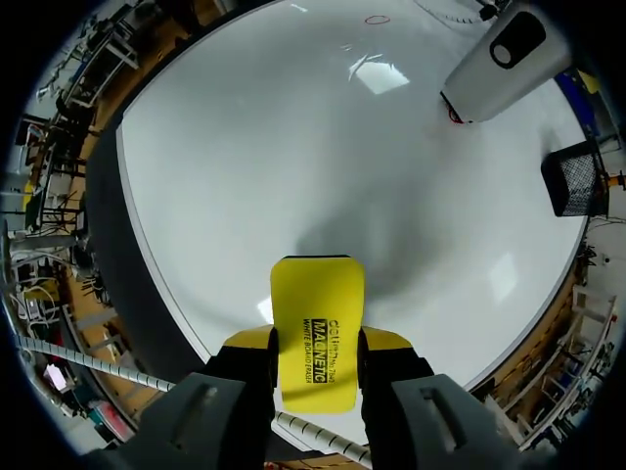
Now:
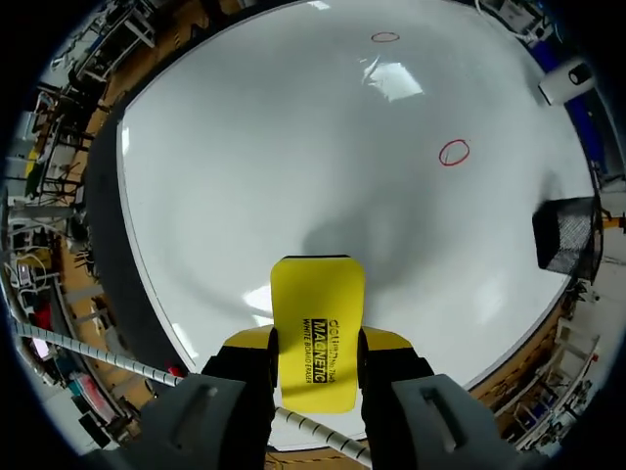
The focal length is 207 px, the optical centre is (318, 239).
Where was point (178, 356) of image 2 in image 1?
hidden
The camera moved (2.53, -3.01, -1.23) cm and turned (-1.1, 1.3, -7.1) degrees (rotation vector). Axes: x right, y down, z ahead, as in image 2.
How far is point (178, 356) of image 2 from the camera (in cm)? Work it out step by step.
In image 1: hidden, so can't triangulate
Depth by eye ~ 17.9 cm
